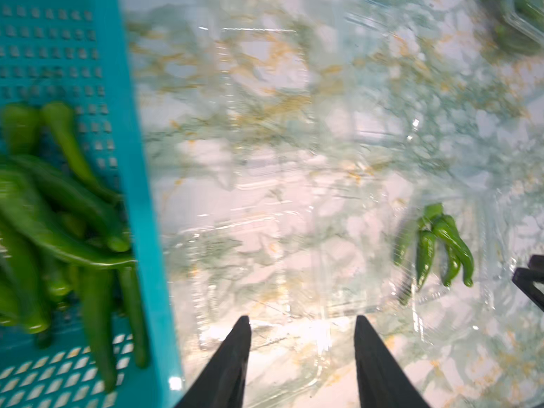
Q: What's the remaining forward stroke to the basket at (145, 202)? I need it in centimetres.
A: 6.0
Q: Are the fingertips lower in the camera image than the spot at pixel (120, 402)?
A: No
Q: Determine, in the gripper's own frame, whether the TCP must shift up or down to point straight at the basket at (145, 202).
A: up
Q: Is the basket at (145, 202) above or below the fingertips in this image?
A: Above
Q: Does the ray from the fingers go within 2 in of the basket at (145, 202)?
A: No
